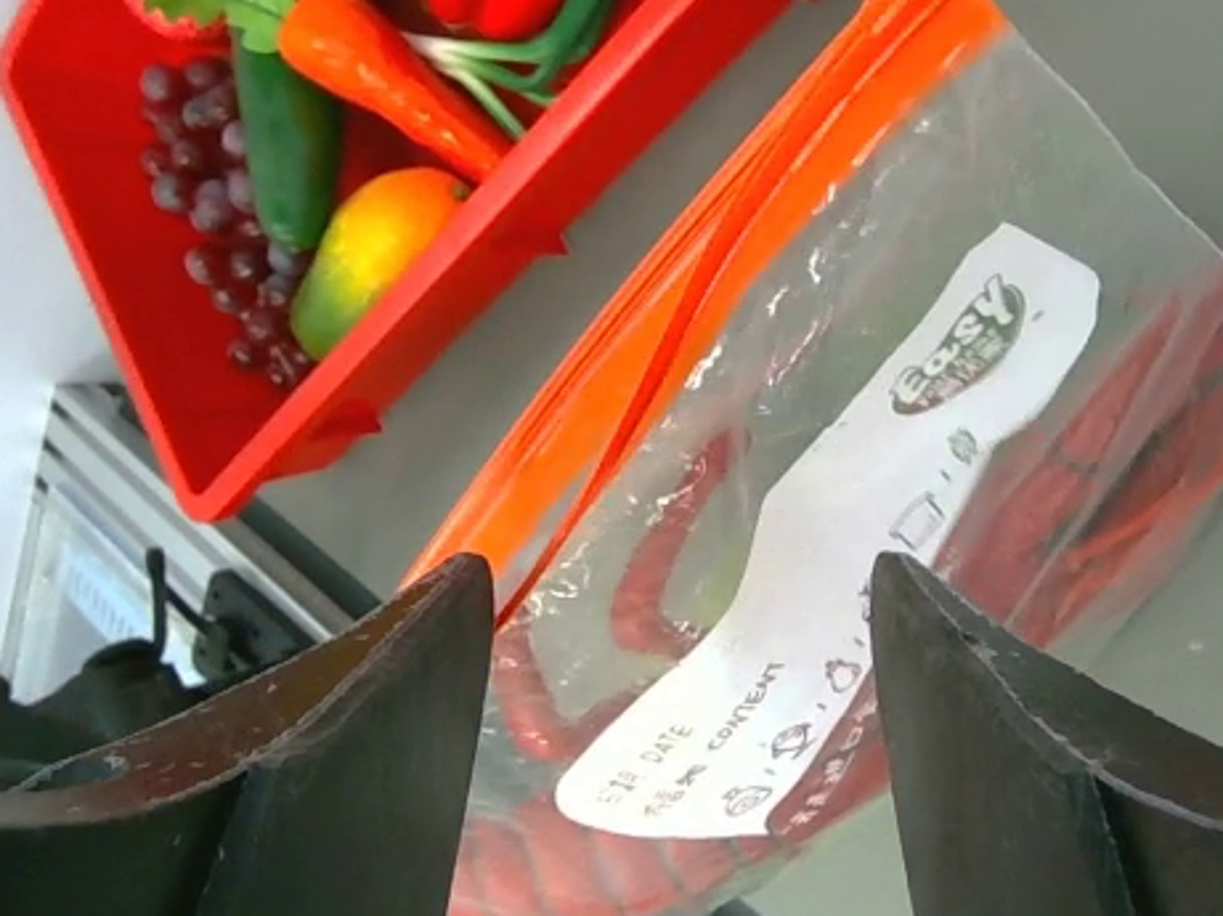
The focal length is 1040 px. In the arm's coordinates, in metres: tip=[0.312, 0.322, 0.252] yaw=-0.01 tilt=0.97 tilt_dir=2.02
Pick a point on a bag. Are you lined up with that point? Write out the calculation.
Bag: at (720, 473)
Going straight down, the gripper lands at: (766, 546)
Offset right in the picture ≈ -0.004 m
Offset up in the picture ≈ 0.013 m
Picture right, in the arm's axes = (cos(yaw), sin(yaw)) = (cos(-0.01), sin(-0.01)) = (1.000, -0.010)
Picture up, in the arm's axes = (-sin(yaw), cos(yaw)) = (0.010, 1.000)
Move = offset right × picture right + offset up × picture up = -0.004 × (1.000, -0.010) + 0.013 × (0.010, 1.000) = (-0.004, 0.013) m
Target = tip + move = (0.312, 0.322) + (-0.004, 0.013) = (0.308, 0.335) m
Length of the move = √((-0.004)² + 0.013²) = 0.014 m
Lined up (within 0.02 m)? 0.014 < 0.02, so yes
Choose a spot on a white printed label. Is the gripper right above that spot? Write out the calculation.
White printed label: at (725, 731)
Going straight down, the gripper lands at: (766, 546)
Offset right in the picture ≈ -0.014 m
Offset up in the picture ≈ -0.036 m
Picture right, in the arm's axes = (cos(yaw), sin(yaw)) = (cos(-0.01), sin(-0.01)) = (1.000, -0.010)
Picture up, in the arm's axes = (-sin(yaw), cos(yaw)) = (0.010, 1.000)
Move = offset right × picture right + offset up × picture up = -0.014 × (1.000, -0.010) + (-0.036) × (0.010, 1.000) = (-0.014, -0.036) m
Target = tip + move = (0.312, 0.322) + (-0.014, -0.036) = (0.298, 0.286) m
Length of the move = √((-0.014)² + (-0.036)²) = 0.039 m
Lined up (within 0.02 m)? 0.039 ≥ 0.02, so no
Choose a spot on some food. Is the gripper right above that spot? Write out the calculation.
Food: at (383, 227)
Going straight down, the gripper lands at: (766, 546)
Offset right in the picture ≈ -0.260 m
Offset up in the picture ≈ 0.091 m
Picture right, in the arm's axes = (cos(yaw), sin(yaw)) = (cos(-0.01), sin(-0.01)) = (1.000, -0.010)
Picture up, in the arm's axes = (-sin(yaw), cos(yaw)) = (0.010, 1.000)
Move = offset right × picture right + offset up × picture up = -0.260 × (1.000, -0.010) + 0.091 × (0.010, 1.000) = (-0.259, 0.094) m
Target = tip + move = (0.312, 0.322) + (-0.259, 0.094) = (0.053, 0.416) m
Length of the move = √((-0.259)² + 0.094²) = 0.276 m
Lined up (within 0.02 m)? 0.276 ≥ 0.02, so no
